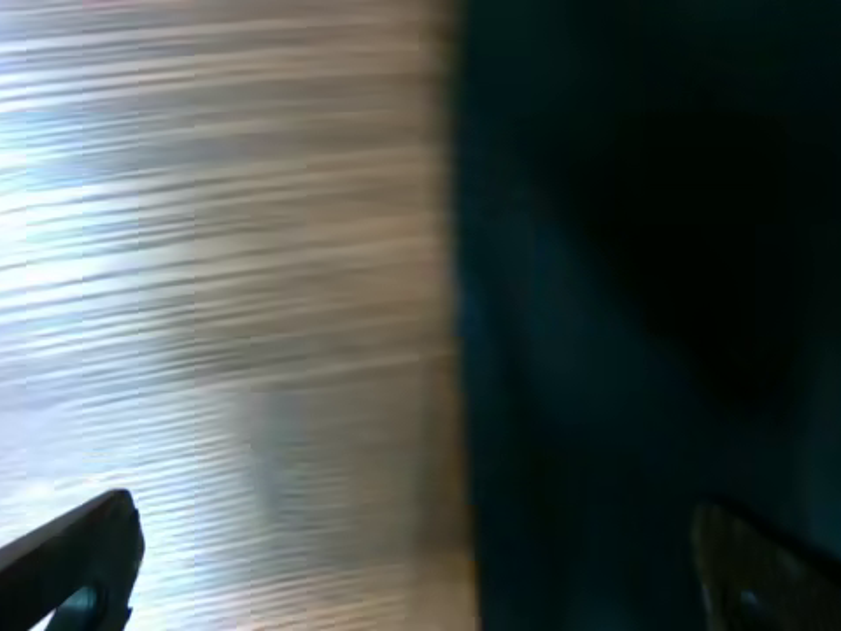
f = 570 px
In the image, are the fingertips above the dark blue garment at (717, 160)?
no
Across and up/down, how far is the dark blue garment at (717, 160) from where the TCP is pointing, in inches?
right 2.7 inches and up 1.9 inches
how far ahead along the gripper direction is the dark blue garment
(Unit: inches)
2.4 inches
